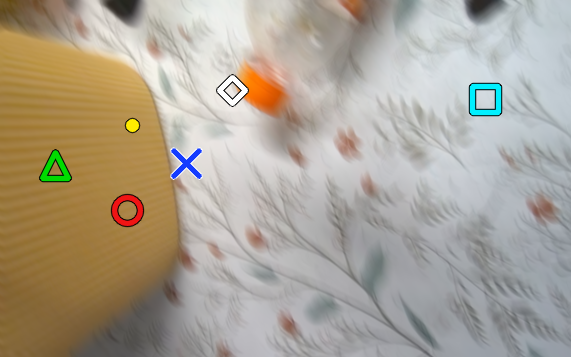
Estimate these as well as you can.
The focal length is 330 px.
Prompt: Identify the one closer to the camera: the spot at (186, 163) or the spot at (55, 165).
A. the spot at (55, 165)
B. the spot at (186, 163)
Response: A. the spot at (55, 165)

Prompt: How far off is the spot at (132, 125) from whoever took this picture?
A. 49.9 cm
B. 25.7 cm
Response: B. 25.7 cm

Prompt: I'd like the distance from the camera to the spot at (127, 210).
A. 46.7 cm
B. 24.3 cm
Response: B. 24.3 cm

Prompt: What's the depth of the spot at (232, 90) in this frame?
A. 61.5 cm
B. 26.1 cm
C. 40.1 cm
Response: B. 26.1 cm

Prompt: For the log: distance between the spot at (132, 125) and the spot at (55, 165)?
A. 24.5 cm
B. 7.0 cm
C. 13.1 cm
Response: B. 7.0 cm

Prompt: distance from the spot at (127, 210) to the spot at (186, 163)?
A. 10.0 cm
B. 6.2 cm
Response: B. 6.2 cm

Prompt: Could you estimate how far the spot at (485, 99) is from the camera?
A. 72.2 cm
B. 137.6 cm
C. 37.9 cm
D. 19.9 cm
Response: D. 19.9 cm

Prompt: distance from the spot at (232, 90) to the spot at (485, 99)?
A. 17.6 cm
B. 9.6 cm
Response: A. 17.6 cm

